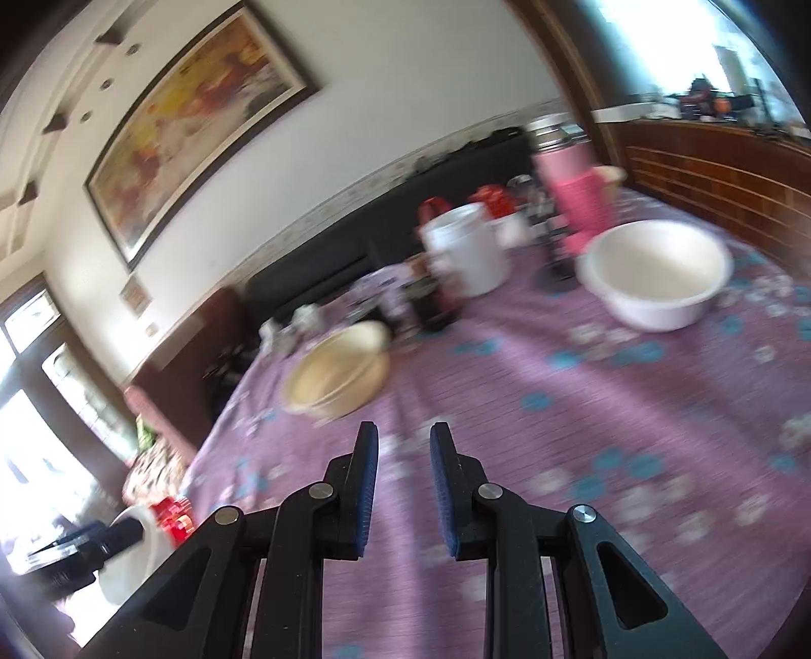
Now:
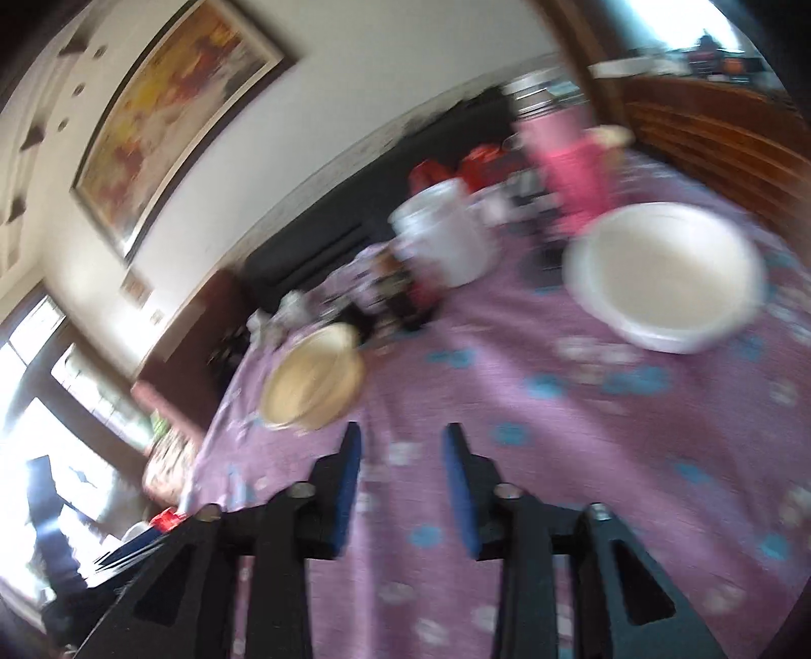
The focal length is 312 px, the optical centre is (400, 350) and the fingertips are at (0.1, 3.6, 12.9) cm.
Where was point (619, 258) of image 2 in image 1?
[618, 263]
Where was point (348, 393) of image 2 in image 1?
[375, 382]
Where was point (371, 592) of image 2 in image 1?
[412, 556]
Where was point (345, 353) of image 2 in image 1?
[373, 347]
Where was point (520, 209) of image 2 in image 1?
[534, 228]
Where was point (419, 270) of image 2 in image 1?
[443, 278]
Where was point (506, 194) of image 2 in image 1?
[523, 215]
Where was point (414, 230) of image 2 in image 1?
[440, 243]
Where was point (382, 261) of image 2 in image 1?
[412, 266]
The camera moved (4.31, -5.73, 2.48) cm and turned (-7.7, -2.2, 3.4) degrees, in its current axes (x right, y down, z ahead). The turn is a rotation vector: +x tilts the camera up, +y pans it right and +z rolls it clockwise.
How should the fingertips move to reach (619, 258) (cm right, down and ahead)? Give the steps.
Match in image 1: (618, 263)
Lens distortion: too large to triangulate
Depth: about 20.8 cm
Right of the camera: about 18.6 cm
Down from the camera: about -7.7 cm
From the fingertips = (right, down, depth) - fingertips = (18.6, -7.7, 20.8) - (0.1, 3.6, 12.9) = (18.5, -11.3, 7.9) cm
If I closed now, would that point be between the fingertips? no
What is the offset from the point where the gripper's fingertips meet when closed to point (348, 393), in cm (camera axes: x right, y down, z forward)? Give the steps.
Match in image 1: (375, 382)
Lens distortion: small
Corrected for the turn = (375, 382) rotated by (7.7, 2.2, -3.4) degrees = (388, 341)
Parallax in y = 341 - 393 = -52 px
Pixels from centre = 341 - 350 = -9 px
Depth = (focal length * move down - pixels from centre * move ahead) / parallax = (312 * (-5.73) - (-9) * 2.48) / (-52) = (-1787.76 - (-22.32)) / (-52) = -1765.44 / (-52) = 34.0 cm
Right of the camera = (x - centre x) * depth / focal length = (348 - 400) * 34.0 / 312 = -5.7 cm
Down from the camera = (y - centre y) * depth / focal length = (393 - 350) * 34.0 / 312 = 4.7 cm
From the fingertips = (right, down, depth) - fingertips = (-5.7, 4.7, 34.0) - (0.1, 3.6, 12.9) = (-5.8, 1.1, 21.1) cm
If I closed now, would that point be between the fingertips? no
